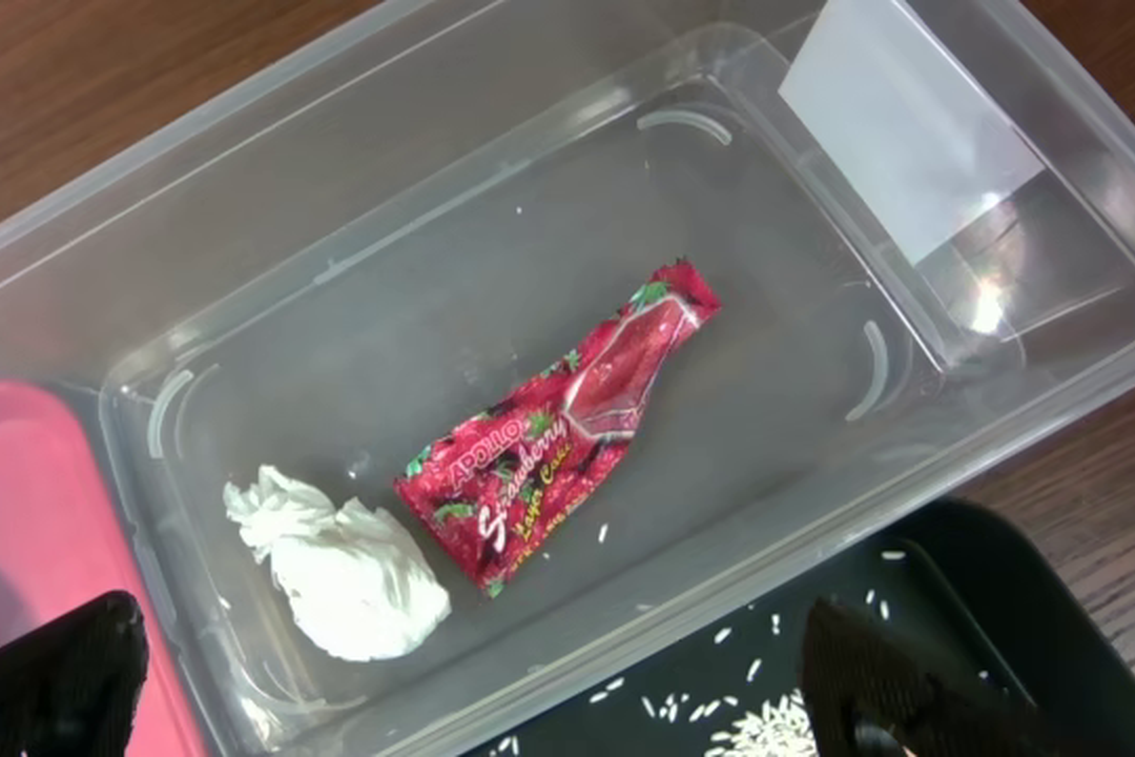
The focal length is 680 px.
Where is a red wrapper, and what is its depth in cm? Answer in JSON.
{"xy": [492, 484], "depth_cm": 24.8}
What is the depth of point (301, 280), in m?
0.288
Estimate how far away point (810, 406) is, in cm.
24.9
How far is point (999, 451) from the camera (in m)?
0.146
